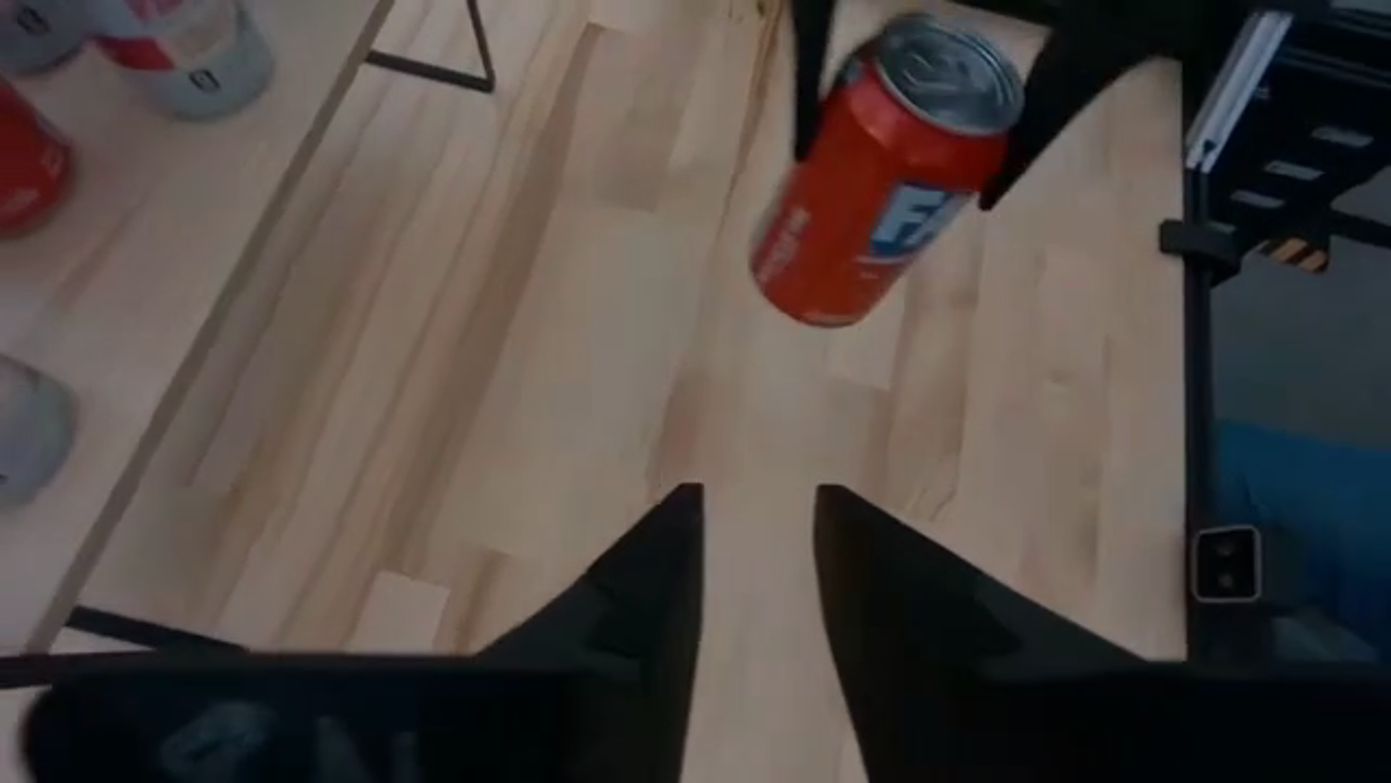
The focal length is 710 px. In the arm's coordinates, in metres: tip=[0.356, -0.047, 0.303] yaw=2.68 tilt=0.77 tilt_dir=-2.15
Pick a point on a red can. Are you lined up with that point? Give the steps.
Red can: at (35, 151)
Going straight down, the gripper lands at: (659, 654)
Error right in the image: about -0.258 m
Error up in the image: about 0.174 m
Image right, in the arm's axes = (cos(yaw), sin(yaw)) = (cos(2.68), sin(2.68)) = (-0.895, 0.445)
Image up, in the arm's axes = (-sin(yaw), cos(yaw)) = (-0.445, -0.895)
Move = error right * image right + error up * image up = -0.258 * (-0.895, 0.445) + 0.174 * (-0.445, -0.895) = (0.153, -0.271) m
Goal = tip + move = (0.356, -0.047) + (0.153, -0.271) = (0.509, -0.318) m
Distance to move = sqrt(0.153^2 + (-0.271)^2) = 0.311 m
Lined up (within 0.02 m)? 0.311 >= 0.02, so no
